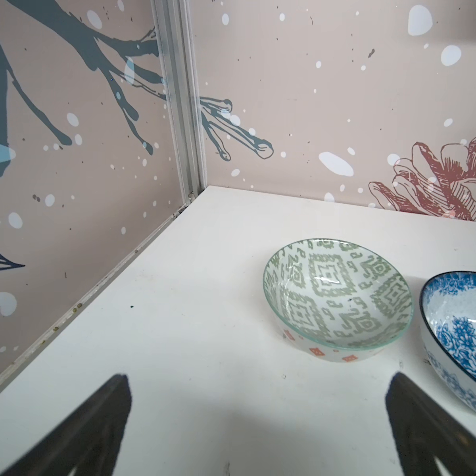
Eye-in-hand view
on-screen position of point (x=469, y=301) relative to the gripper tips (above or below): above
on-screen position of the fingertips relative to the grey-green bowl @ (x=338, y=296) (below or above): below
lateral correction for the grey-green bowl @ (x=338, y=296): right
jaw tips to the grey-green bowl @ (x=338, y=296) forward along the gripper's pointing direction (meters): 0.16
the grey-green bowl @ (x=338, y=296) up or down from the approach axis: down
